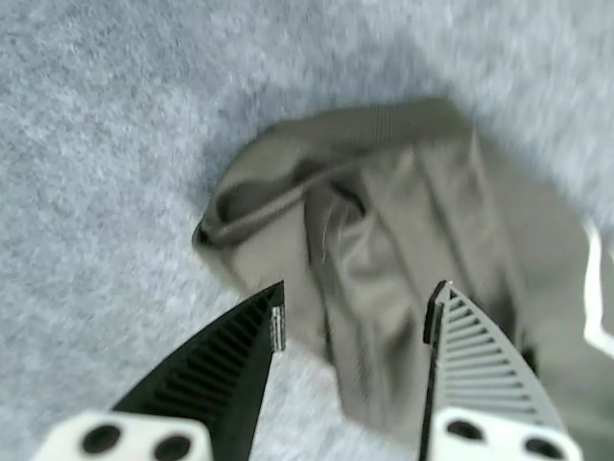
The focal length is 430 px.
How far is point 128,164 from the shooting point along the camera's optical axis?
17.1cm

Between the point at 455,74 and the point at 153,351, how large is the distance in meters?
0.174

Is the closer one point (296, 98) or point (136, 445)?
point (136, 445)

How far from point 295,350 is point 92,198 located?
10.9 cm

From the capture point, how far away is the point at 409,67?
160 mm

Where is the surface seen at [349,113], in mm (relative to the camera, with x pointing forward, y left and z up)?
(164, -17, 45)

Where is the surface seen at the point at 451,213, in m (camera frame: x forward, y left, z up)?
(0.173, -0.058, 0.007)

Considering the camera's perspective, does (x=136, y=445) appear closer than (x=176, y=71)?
Yes

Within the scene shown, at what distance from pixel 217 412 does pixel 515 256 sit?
0.146 meters

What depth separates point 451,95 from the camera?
164mm

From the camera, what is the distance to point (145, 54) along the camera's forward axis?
158 millimetres

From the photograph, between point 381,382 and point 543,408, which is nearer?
point 543,408

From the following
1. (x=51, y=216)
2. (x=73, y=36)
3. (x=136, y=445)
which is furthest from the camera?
(x=51, y=216)

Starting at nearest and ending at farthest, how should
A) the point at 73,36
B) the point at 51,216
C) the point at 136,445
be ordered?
the point at 136,445 → the point at 73,36 → the point at 51,216

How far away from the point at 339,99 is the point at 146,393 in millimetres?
122

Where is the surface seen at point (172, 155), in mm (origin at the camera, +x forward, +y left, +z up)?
(170, 52, 30)

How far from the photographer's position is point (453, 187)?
0.558ft

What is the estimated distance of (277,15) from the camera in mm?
154

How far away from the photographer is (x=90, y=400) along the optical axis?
21.0 centimetres

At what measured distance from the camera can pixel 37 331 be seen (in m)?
0.196

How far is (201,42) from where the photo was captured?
15.7cm

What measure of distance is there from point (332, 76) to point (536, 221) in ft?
0.333

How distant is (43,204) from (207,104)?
0.079m
